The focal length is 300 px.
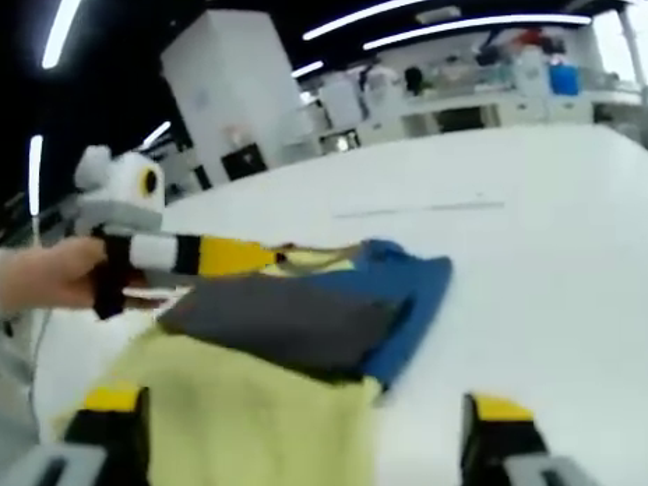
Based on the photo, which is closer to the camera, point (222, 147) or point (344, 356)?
point (344, 356)

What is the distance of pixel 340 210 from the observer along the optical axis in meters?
0.53

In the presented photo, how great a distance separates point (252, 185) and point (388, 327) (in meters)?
1.02

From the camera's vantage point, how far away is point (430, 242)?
0.33 m

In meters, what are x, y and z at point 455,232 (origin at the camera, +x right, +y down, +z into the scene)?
(0.161, -0.014, 0.332)

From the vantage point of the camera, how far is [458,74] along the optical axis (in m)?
4.68

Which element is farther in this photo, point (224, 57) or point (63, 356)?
point (224, 57)

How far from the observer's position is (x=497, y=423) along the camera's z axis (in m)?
0.07

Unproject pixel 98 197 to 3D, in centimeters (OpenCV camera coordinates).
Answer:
(-17.7, -3.9, 18.0)

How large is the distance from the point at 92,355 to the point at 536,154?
916 millimetres

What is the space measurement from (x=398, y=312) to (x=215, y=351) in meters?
0.18

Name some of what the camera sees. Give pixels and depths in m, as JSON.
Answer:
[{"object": "white pillar", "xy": [233, 76], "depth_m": 2.458}, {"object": "garment", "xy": [288, 355], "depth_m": 0.228}]

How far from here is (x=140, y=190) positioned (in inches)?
8.21

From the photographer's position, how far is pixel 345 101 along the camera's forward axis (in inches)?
90.64

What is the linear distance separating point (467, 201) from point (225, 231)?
52.2 centimetres

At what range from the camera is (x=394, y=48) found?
543.0 cm

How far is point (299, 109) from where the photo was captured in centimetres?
257.2

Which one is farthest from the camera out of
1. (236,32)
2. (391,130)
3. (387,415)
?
(236,32)
